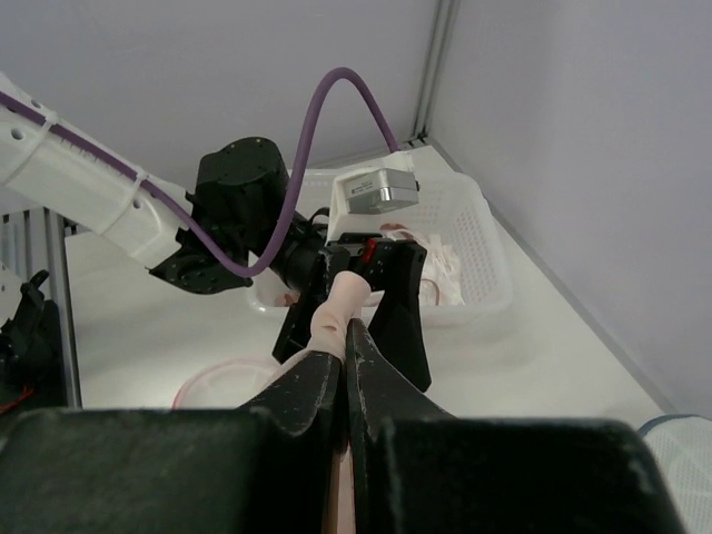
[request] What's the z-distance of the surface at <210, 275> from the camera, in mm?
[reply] Approximately 386 millimetres.
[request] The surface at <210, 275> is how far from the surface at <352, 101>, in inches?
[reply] Approximately 22.9 inches.
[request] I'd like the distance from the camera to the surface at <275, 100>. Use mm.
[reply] Approximately 776 millimetres.
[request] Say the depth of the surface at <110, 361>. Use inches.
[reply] Approximately 22.9 inches.
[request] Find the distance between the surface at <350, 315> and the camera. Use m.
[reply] Approximately 0.144 metres.
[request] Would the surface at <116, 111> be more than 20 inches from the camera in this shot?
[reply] Yes.
